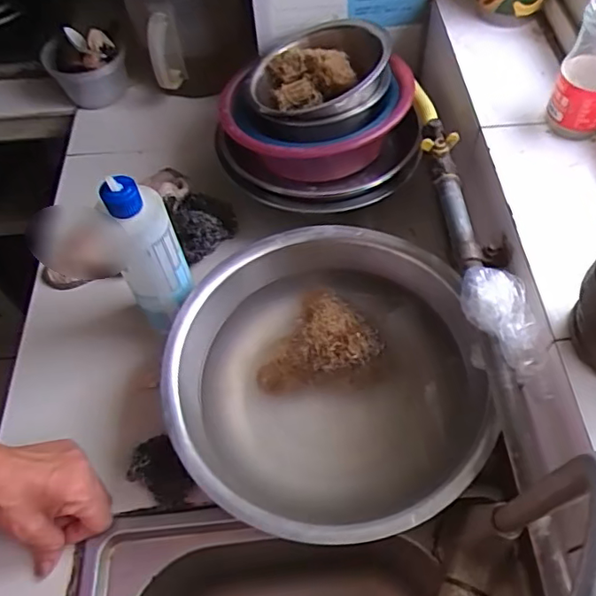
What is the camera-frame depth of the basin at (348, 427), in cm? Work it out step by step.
Edge pixels: (159, 390), (491, 390)
Actual size parallel to the image plane ≈ 33.8 cm
Size in pixels = 491 - 159 = 332 px
Focal length ≈ 560 px
Distance = focal length · actual size / size in pixels = 560 · 33.8 / 332 = 57.0 cm
